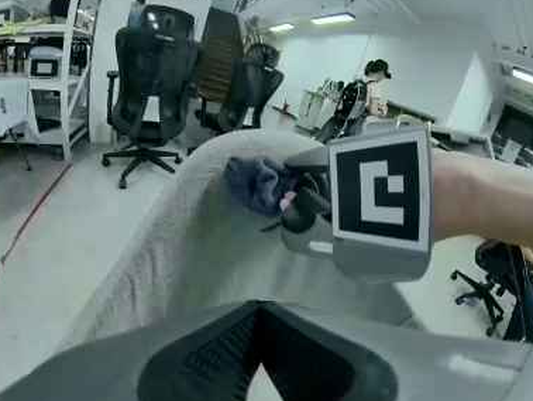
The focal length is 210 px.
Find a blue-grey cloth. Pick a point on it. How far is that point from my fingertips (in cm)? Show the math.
Where the fingertips would meet: at (271, 294), depth ≈ 11.0 cm
Blue-grey cloth: at (258, 182), depth ≈ 21.6 cm
Ahead = object depth − fingertip depth = 21.6 − 11.0 = 10.6 cm
Right of the fingertips ≈ -0.6 cm
Down from the fingertips ≈ -6.7 cm
Straight-line distance = √(ahead² + right² + down²) = √(10.6² + (-0.6)² + (-6.7)²) = 12.6 cm
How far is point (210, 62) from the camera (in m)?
4.205
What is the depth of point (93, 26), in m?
1.310
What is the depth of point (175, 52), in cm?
101.2
